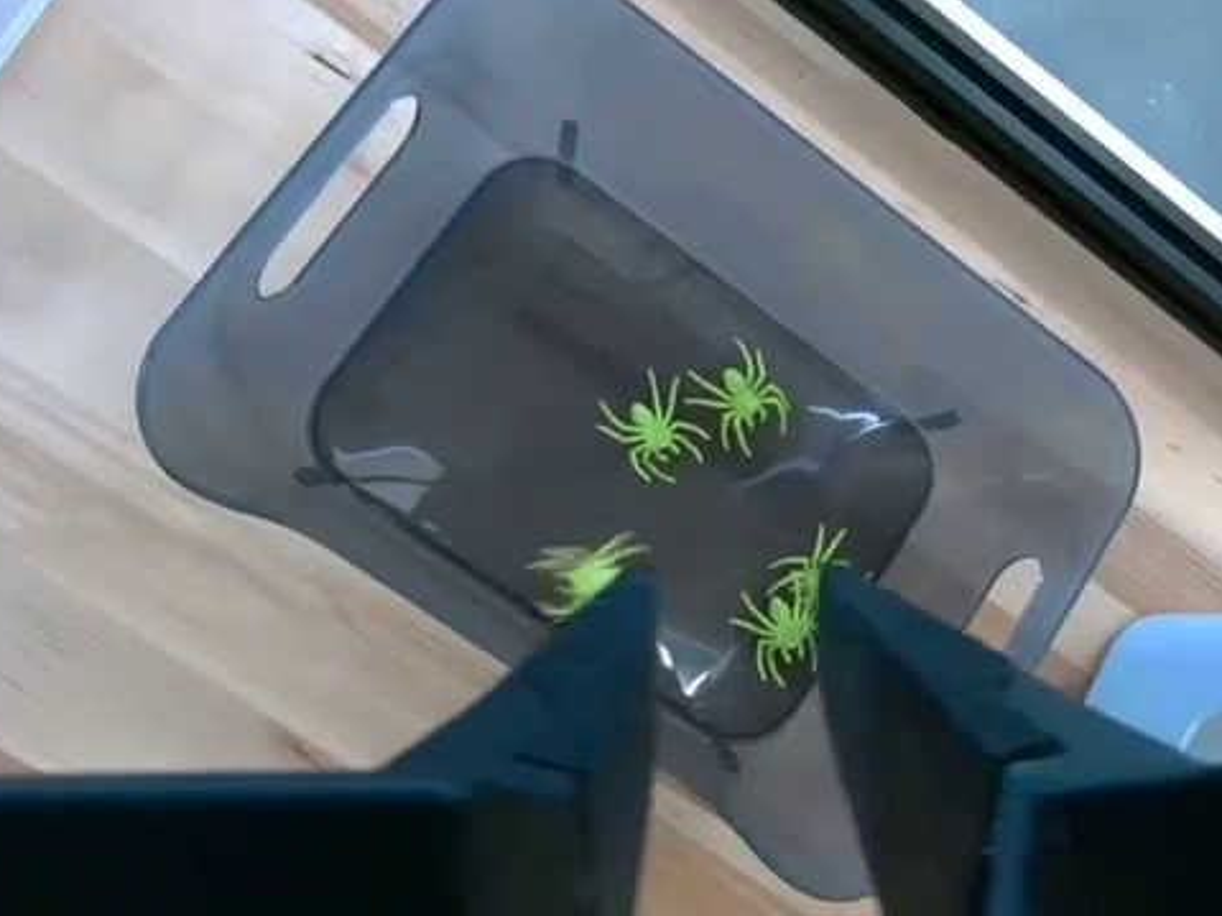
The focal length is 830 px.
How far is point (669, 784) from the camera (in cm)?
25.6
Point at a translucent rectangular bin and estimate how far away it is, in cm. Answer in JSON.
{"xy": [600, 243], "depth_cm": 25.8}
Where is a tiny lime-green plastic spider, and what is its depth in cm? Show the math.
Location: (784, 626)
Opposite edges: (772, 595), (772, 682)
Span in the image = 682 - 595 = 87 px
Physical span ~ 2.8 cm
Distance from the camera = focal length * physical span / span in the image = 830 * 2.8 / 87 = 26.7 cm
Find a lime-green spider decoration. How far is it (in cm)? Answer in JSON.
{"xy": [651, 432], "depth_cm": 25.7}
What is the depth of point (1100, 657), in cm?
28.5
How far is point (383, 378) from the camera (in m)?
0.245
